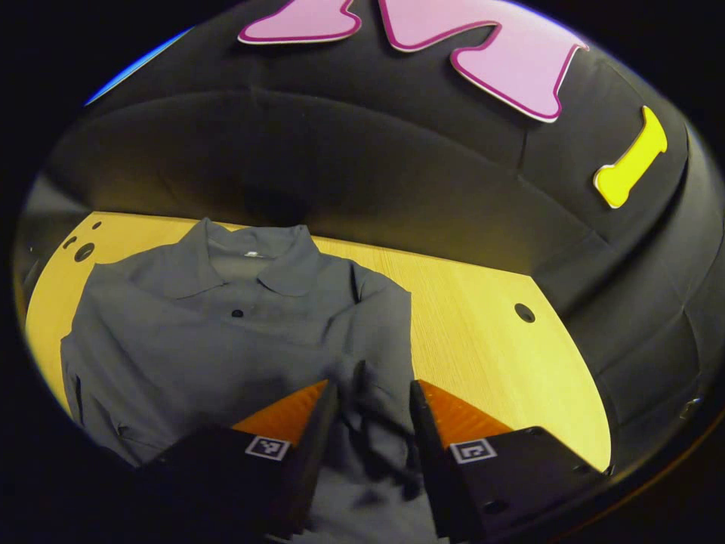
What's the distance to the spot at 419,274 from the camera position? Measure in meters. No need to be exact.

about 0.38m

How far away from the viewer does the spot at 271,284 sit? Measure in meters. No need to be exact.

about 0.29m

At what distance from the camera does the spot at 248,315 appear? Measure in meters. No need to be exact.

about 0.25m

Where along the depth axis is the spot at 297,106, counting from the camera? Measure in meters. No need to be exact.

about 0.18m

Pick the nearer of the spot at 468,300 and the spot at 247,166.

the spot at 247,166

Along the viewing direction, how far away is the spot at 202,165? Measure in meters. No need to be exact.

about 0.22m

